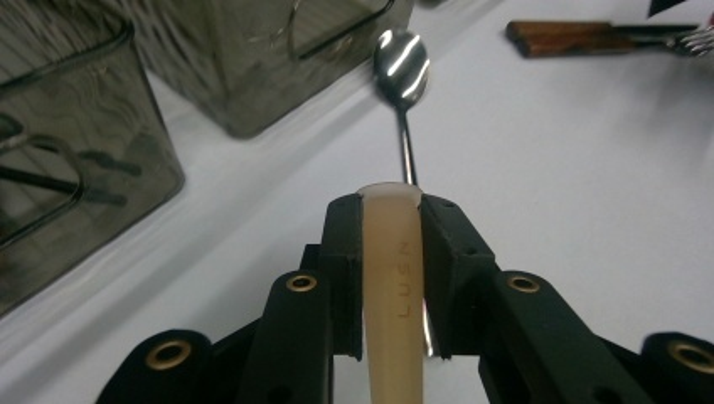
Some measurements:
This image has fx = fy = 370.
<question>Judge whether pixel (197, 21) lies more than 20 centimetres away from the camera.</question>
<answer>No</answer>
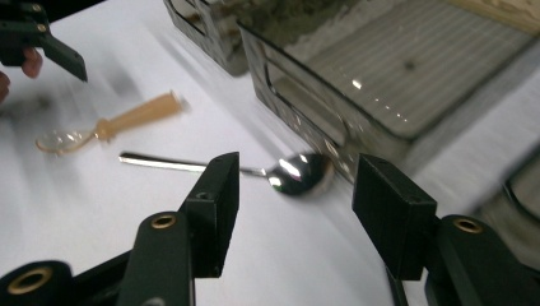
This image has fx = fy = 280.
<question>Judge whether pixel (441, 100) lies more than 10 centimetres away from the camera.</question>
<answer>Yes</answer>
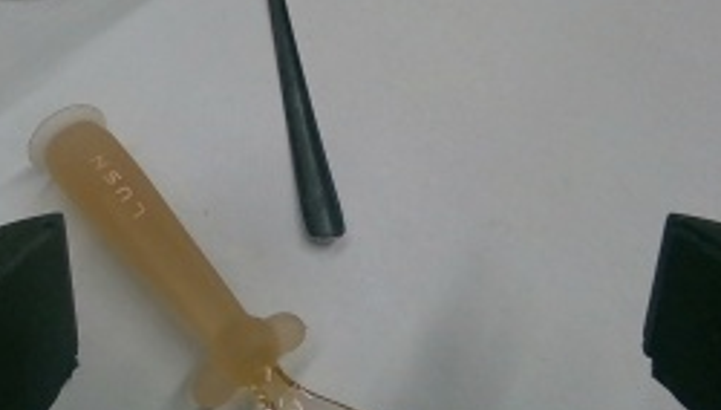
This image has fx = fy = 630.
<question>Judge whether pixel (200, 131) lies more than 7.4 centimetres away from the camera.</question>
<answer>Yes</answer>
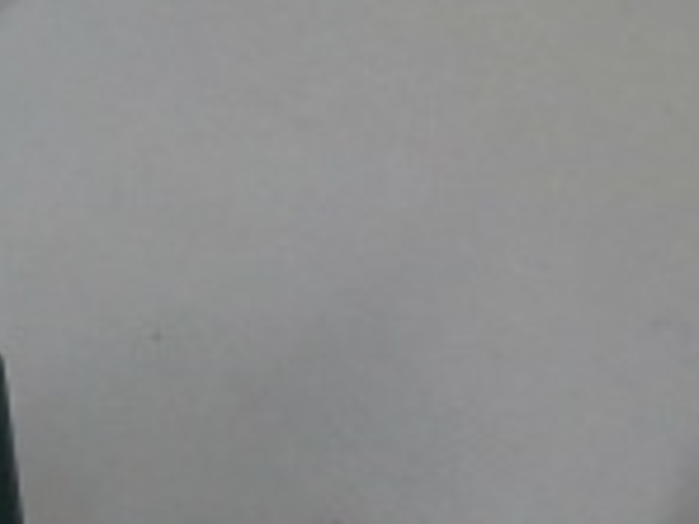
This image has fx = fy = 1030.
<question>Judge whether pixel (545, 375) lies more than 40 centimetres away from the camera.</question>
<answer>No</answer>
